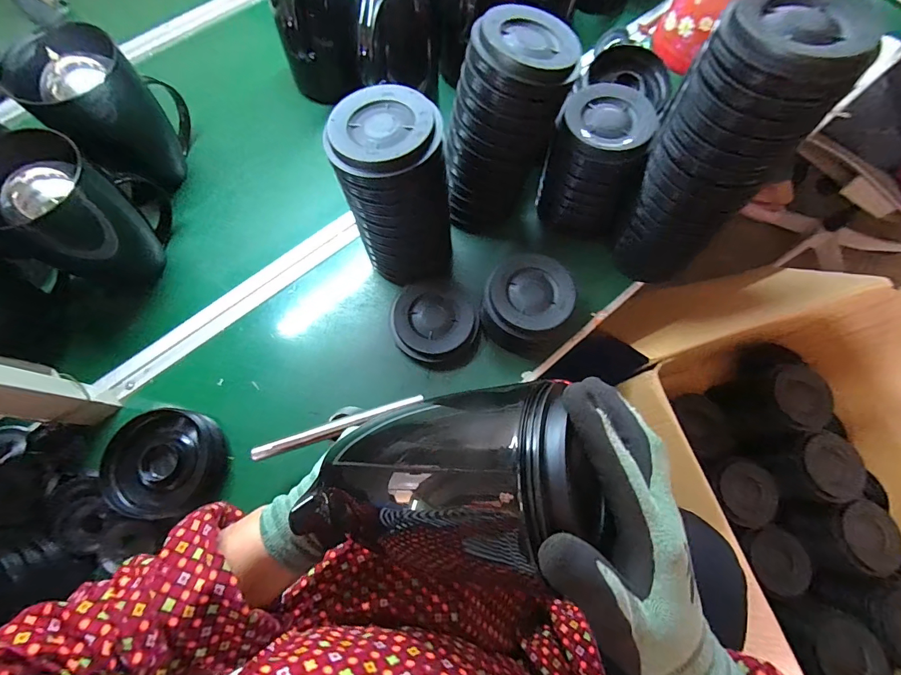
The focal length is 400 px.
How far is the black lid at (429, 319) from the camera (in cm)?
55.5
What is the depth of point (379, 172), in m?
0.44
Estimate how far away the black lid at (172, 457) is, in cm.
48.5
